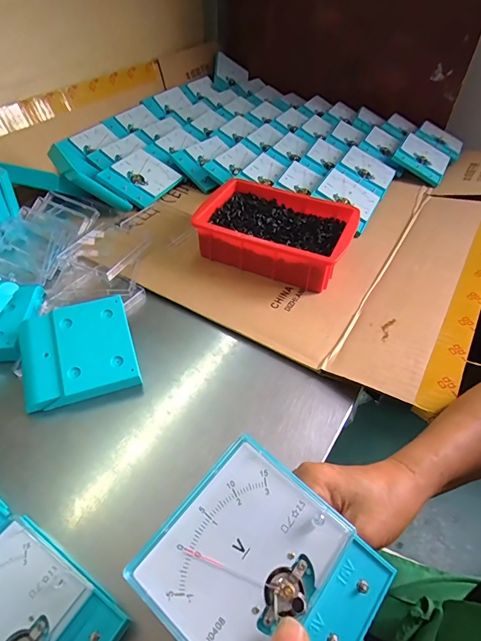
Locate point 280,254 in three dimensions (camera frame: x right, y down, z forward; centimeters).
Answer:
(4.9, -8.2, 46.9)

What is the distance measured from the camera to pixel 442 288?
497 mm

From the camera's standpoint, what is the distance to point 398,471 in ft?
0.897

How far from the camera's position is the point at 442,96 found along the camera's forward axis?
76.1 cm

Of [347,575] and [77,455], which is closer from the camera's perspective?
[347,575]

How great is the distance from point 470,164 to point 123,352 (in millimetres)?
738

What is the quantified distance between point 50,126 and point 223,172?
308mm

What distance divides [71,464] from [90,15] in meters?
0.776

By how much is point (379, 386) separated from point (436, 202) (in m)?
0.427

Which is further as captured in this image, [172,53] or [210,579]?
[172,53]

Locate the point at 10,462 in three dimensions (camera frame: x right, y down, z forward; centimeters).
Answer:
(-21.0, 13.0, 34.5)

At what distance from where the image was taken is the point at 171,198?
642mm

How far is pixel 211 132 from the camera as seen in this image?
0.751 m

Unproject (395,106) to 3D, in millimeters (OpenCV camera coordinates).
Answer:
(366, -507, 894)

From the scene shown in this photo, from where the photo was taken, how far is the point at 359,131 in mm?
759

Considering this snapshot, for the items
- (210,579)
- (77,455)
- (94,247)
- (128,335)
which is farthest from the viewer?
(94,247)

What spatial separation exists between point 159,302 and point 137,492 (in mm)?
237

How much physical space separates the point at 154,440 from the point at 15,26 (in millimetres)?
762

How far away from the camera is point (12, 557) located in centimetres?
26.4

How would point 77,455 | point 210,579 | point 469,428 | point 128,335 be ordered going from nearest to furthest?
point 210,579, point 469,428, point 77,455, point 128,335

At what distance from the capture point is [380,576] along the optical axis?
0.210m

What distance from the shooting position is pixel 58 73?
73.0cm

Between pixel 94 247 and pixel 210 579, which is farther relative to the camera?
pixel 94 247
